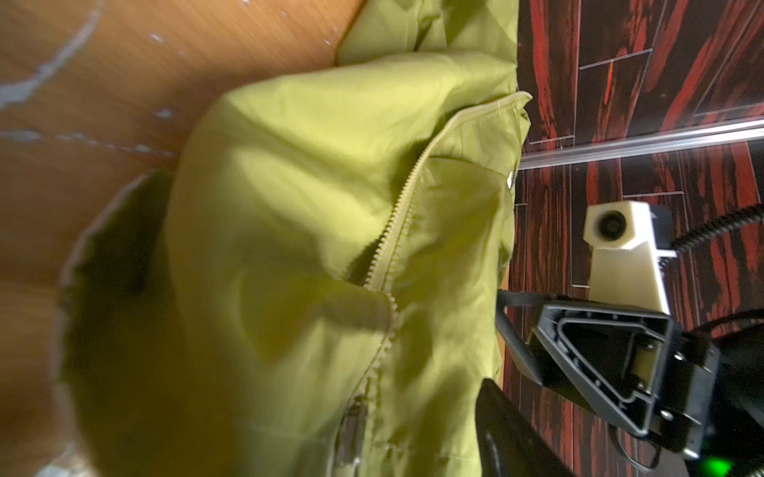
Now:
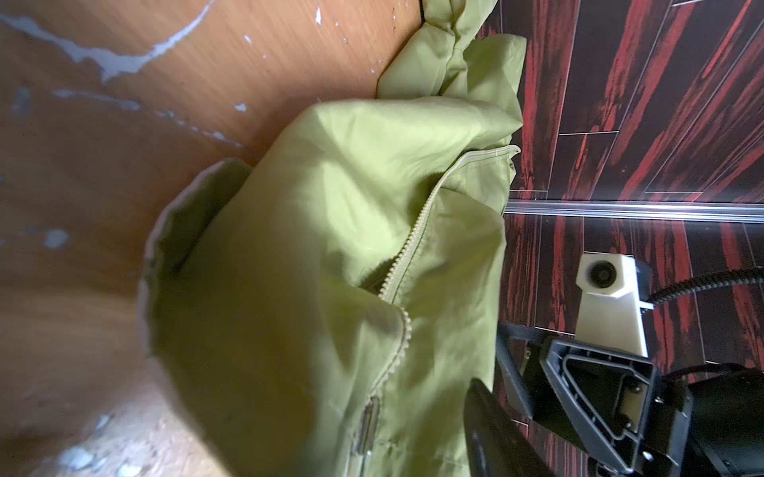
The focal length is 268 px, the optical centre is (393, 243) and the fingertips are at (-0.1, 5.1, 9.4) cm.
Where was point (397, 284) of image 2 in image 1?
[384, 271]
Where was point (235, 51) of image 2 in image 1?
[143, 53]
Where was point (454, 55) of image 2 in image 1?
[425, 2]
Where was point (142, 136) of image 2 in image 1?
[50, 166]
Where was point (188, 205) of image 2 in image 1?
[111, 225]
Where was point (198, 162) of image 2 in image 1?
[123, 180]
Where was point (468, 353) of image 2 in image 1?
[468, 335]
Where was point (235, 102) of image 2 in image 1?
[155, 109]
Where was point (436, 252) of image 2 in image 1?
[426, 230]
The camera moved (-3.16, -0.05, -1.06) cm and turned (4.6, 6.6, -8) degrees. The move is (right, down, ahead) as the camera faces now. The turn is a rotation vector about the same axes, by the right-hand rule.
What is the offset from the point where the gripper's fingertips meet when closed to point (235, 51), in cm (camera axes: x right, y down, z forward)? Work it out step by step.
In image 1: (143, 53)
Lens distortion: small
With the camera's turn undone = (143, 53) rotated by (-4.6, -6.6, 8) degrees = (127, 28)
Shift in x = 127 − 235 = -108 px
Pixels from centre = 127 − 393 = -266 px
Depth = (focal length × move right − pixels from centre × move ahead) ÷ shift = (268 × (-3.16) − (-266) × (-1.06)) ÷ (-108) = (-846.88 − 281.96) ÷ (-108) = -1128.84 ÷ (-108) = 10.5 cm
Right of the camera ≈ -6.3 cm
Down from the camera ≈ -7.1 cm
Offset = (right, down, depth) − fingertips = (-6.3, -7.1, 10.5) − (-0.1, 5.1, 9.4) = (-6.2, -12.2, 1.1) cm
Would the fingertips close on that exact spot? no
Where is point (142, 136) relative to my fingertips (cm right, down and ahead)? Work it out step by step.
In image 1: (50, 166)
Lens distortion: small
With the camera's turn undone = (50, 166) rotated by (-4.6, -6.6, 8) degrees = (-17, 122)
Shift in x = -17 − 142 = -159 px
Pixels from centre = -17 − 393 = -410 px
Depth = (focal length × move right − pixels from centre × move ahead) ÷ shift = (268 × (-3.16) − (-410) × (-1.06)) ÷ (-159) = (-846.88 − 434.6) ÷ (-159) = -1281.48 ÷ (-159) = 8.1 cm
Right of the camera ≈ -7.6 cm
Down from the camera ≈ -3.0 cm
Offset = (right, down, depth) − fingertips = (-7.6, -3.0, 8.1) − (-0.1, 5.1, 9.4) = (-7.5, -8.1, -1.3) cm
Would the fingertips close on that exact spot? no
